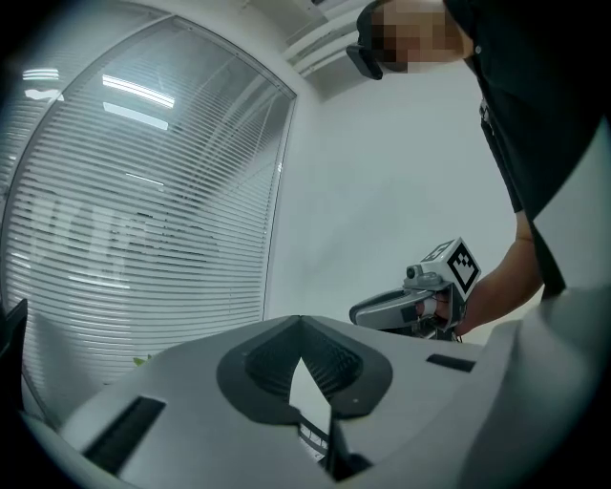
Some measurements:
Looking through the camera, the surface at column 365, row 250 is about 62.7 centimeters away.
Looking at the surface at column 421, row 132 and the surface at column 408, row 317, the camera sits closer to the surface at column 408, row 317.
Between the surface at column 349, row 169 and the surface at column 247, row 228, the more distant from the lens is the surface at column 349, row 169.
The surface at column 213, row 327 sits 48.3 centimeters from the camera.
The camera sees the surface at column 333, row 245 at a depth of 70.8 centimeters.
